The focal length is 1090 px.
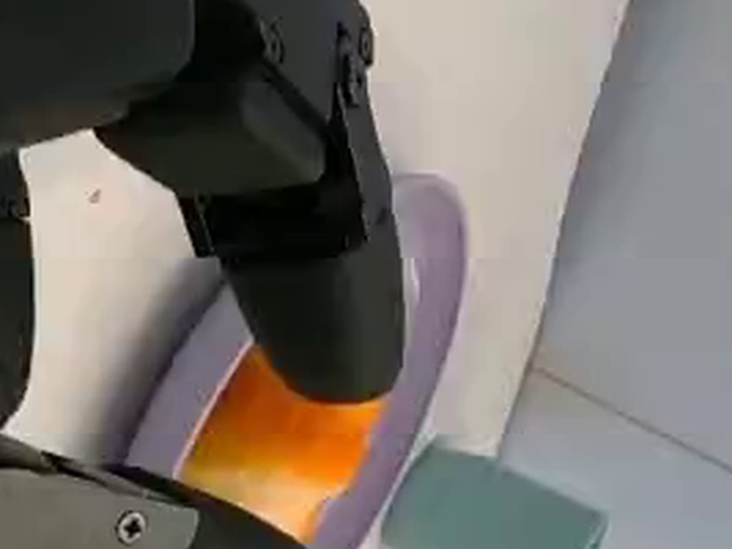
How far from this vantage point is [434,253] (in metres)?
0.410

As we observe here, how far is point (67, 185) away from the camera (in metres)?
0.232

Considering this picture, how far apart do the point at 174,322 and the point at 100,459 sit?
4.4 cm

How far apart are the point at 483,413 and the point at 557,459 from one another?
86mm

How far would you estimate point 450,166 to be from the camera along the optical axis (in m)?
0.448

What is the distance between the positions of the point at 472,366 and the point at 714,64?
7.75 inches

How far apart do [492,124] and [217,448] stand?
0.229 m

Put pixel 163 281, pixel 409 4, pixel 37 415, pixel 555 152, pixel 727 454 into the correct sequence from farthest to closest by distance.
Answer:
pixel 727 454 > pixel 555 152 > pixel 409 4 > pixel 163 281 > pixel 37 415

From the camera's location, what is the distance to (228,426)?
296 millimetres

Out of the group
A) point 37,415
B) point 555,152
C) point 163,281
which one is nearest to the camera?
point 37,415

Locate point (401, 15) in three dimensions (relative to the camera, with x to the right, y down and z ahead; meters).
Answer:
(0.010, -0.081, 0.351)

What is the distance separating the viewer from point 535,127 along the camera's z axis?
53.4cm

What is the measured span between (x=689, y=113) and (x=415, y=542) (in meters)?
0.267

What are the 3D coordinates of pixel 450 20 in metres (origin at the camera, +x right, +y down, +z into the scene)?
(0.028, -0.088, 0.391)

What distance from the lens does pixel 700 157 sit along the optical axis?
0.603m

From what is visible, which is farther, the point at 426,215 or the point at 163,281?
the point at 426,215

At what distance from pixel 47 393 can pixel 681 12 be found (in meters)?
0.433

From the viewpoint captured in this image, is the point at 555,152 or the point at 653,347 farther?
the point at 653,347

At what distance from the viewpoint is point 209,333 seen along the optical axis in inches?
11.29

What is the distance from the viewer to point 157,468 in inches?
10.97

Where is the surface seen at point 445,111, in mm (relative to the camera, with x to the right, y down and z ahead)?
(29, -61, 420)

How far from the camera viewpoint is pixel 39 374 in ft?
0.819
